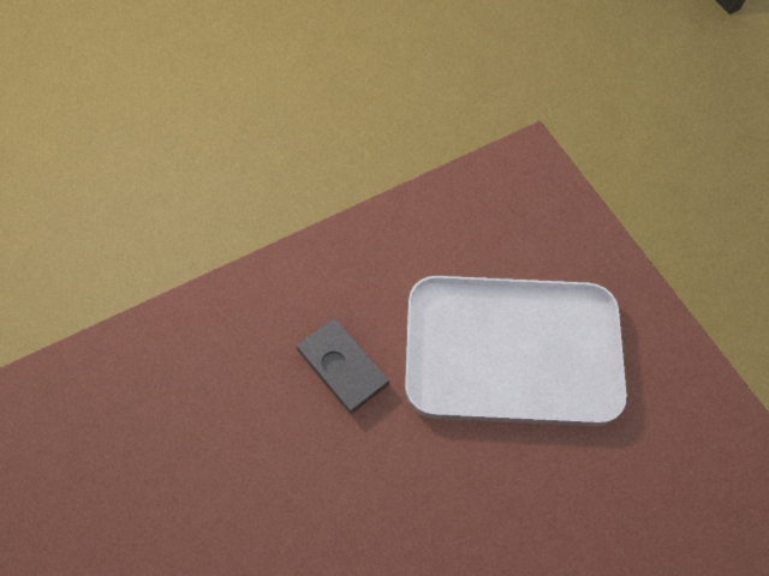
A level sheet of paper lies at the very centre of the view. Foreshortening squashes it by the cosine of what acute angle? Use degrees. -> 26°
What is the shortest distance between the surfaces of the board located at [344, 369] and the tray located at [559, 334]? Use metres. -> 0.015 m
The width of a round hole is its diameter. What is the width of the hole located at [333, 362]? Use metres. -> 0.024 m
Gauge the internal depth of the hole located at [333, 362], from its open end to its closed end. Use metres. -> 0.005 m
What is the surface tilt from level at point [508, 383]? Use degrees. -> 0°
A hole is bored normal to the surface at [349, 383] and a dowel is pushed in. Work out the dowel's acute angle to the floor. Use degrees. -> 90°
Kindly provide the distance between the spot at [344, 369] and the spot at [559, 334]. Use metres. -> 0.215 m
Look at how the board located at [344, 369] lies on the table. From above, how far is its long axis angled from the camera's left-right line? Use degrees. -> 50°
